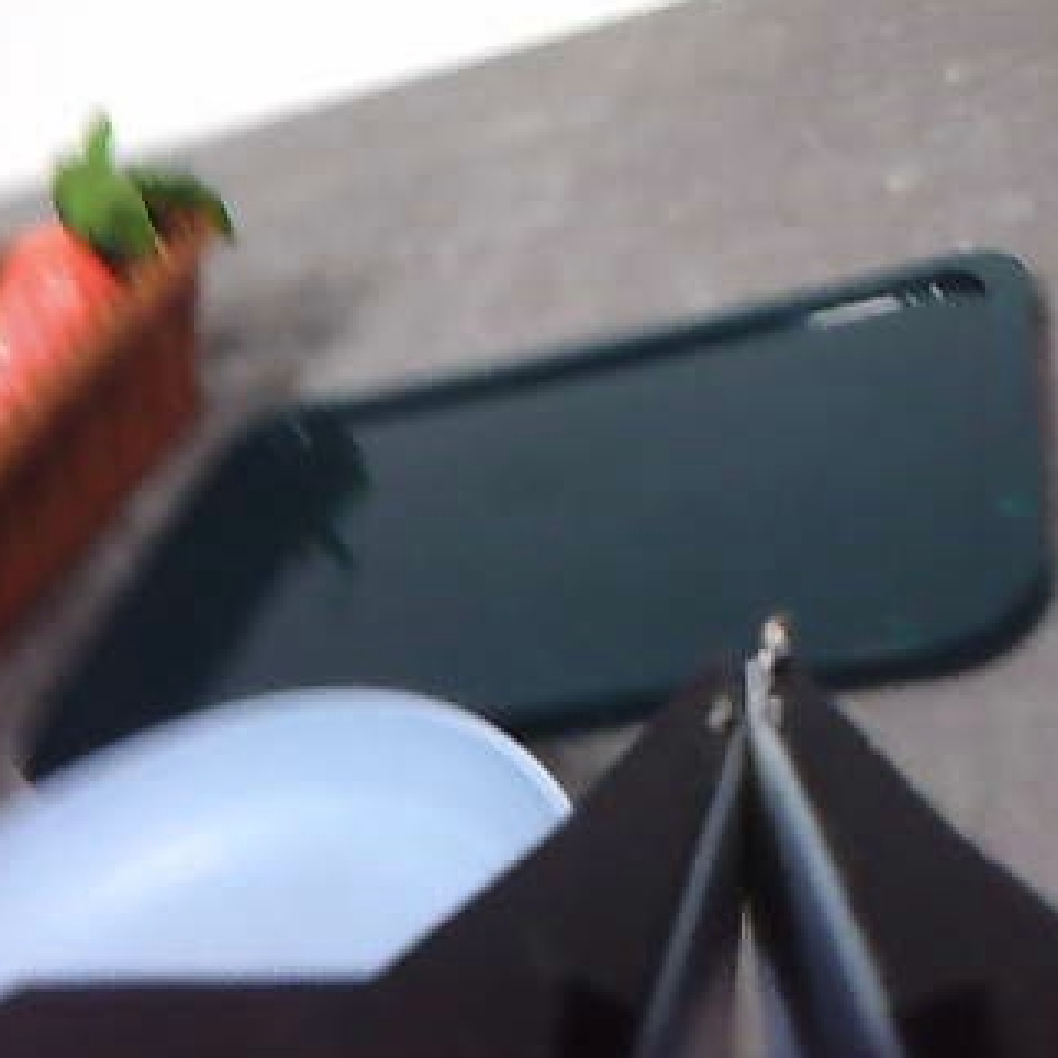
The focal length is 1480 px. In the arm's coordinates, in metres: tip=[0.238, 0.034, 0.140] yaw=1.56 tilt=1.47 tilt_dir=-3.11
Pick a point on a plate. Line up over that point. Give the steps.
Plate: pixel (166, 888)
Spot straight below the gripper: below the image
Error right in the image ≈ -0.174 m
Error up in the image ≈ 0.149 m
Image right, in the arm's axes = (cos(yaw), sin(yaw)) = (cos(1.56), sin(1.56)) = (0.011, 1.000)
Image up, in the arm's axes = (-sin(yaw), cos(yaw)) = (-1.000, 0.011)
Move = error right × image right + error up × image up = -0.174 × (0.011, 1.000) + 0.149 × (-1.000, 0.011) = (-0.151, -0.172) m
New position = tip + move = (0.238, 0.034) + (-0.151, -0.172) = (0.087, -0.138) m
Distance to move = √((-0.151)² + (-0.172)²) = 0.229 m
Lined up before moving (within 0.02 m)? 0.229 ≥ 0.02, so no
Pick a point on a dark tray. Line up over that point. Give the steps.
Dark tray: pixel (627, 492)
Spot straight below the gripper: below the image
Error right in the image ≈ -0.068 m
Error up in the image ≈ 0.245 m
Image right, in the arm's axes = (cos(yaw), sin(yaw)) = (cos(1.56), sin(1.56)) = (0.011, 1.000)
Image up, in the arm's axes = (-sin(yaw), cos(yaw)) = (-1.000, 0.011)
Move = error right × image right + error up × image up = -0.068 × (0.011, 1.000) + 0.245 × (-1.000, 0.011) = (-0.246, -0.065) m
New position = tip + move = (0.238, 0.034) + (-0.246, -0.065) = (-0.008, -0.031) m
Distance to move = √((-0.246)² + (-0.065)²) = 0.254 m
Lined up before moving (within 0.02 m)? 0.254 ≥ 0.02, so no
